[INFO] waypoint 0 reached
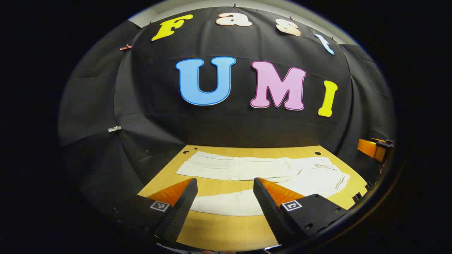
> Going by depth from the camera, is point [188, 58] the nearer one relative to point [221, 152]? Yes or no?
Yes.
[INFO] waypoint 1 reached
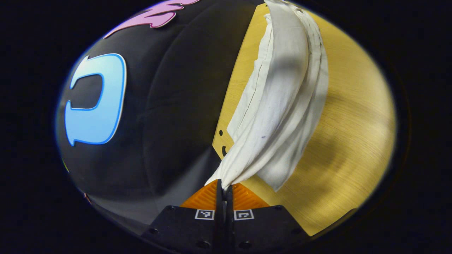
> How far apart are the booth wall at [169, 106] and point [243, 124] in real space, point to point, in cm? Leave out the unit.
21.5
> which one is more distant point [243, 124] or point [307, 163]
point [243, 124]
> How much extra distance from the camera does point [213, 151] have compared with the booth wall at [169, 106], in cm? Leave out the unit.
18.2
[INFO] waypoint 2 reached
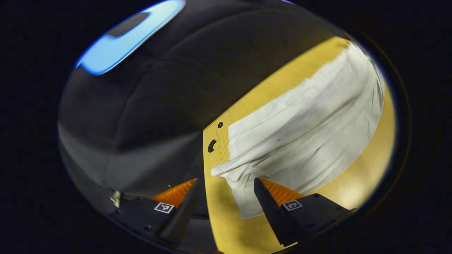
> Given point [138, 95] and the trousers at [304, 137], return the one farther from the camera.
point [138, 95]
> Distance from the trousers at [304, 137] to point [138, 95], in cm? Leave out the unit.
36.3
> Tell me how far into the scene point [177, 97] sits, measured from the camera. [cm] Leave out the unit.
25.4
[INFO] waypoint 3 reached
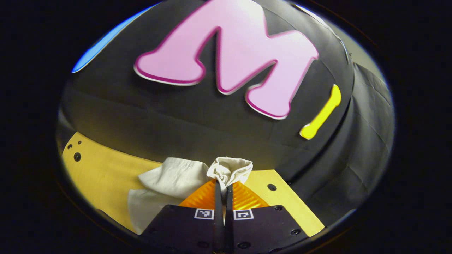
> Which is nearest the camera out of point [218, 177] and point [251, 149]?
point [218, 177]
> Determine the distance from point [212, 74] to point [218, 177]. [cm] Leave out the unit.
19.6
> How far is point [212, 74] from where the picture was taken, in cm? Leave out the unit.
19.4
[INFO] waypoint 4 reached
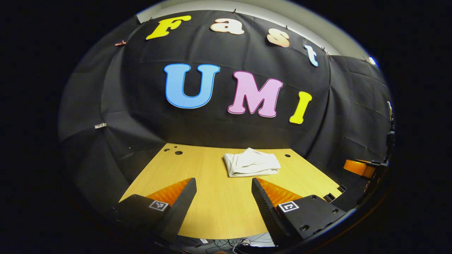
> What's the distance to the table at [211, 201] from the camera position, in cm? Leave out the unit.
39.0
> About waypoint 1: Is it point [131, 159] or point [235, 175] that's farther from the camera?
point [131, 159]
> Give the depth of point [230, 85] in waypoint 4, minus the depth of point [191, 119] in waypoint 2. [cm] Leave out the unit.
31.9
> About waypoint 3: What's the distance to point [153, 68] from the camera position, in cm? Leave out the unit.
14.7
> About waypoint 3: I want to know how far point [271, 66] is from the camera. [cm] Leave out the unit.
19.5
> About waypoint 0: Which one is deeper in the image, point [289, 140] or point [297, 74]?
point [289, 140]
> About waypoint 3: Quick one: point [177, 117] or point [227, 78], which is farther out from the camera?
point [177, 117]
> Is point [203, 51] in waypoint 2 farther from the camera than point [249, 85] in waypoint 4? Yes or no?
No.
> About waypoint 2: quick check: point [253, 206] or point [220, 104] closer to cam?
point [253, 206]
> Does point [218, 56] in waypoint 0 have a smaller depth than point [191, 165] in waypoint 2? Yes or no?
No.
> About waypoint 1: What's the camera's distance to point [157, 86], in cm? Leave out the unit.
23.6
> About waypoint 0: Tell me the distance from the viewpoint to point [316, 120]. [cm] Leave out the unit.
56.8
